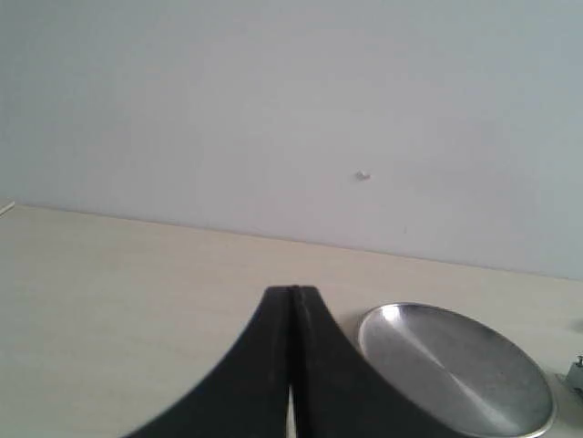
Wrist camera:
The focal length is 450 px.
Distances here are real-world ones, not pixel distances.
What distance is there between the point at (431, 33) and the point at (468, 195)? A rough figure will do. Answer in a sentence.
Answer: The distance separating the point at (431, 33) and the point at (468, 195) is roughly 25 cm.
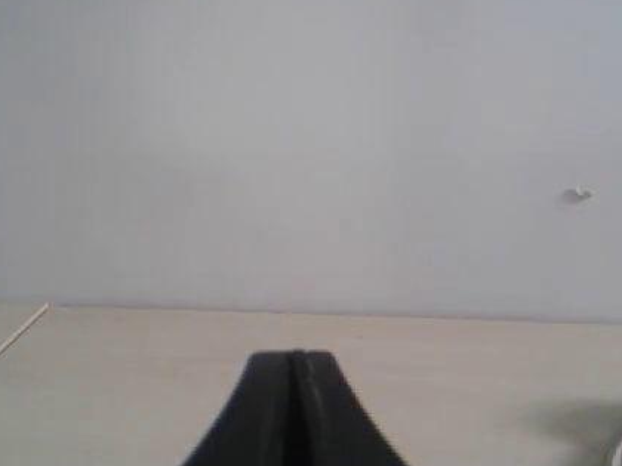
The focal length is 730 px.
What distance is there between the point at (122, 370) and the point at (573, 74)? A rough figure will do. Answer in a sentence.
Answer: The distance separating the point at (122, 370) and the point at (573, 74) is roughly 45 cm.
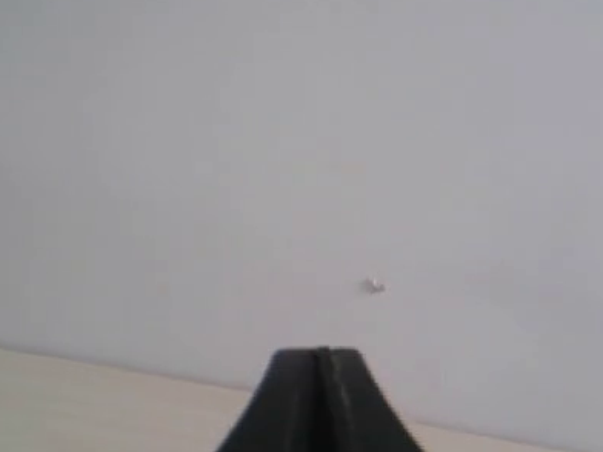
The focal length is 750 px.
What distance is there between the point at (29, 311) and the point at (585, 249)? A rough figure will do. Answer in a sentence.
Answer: The distance separating the point at (29, 311) and the point at (585, 249) is roughly 50 cm.
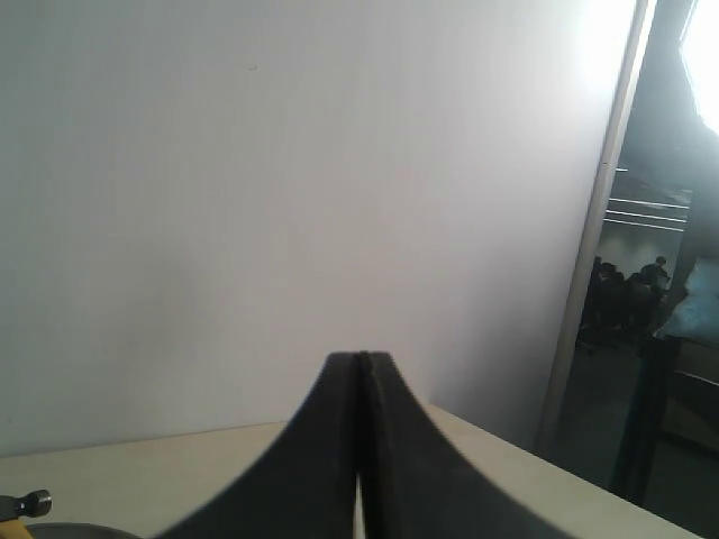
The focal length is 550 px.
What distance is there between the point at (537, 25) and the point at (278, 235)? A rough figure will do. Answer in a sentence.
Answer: The distance separating the point at (537, 25) and the point at (278, 235) is roughly 74 cm.
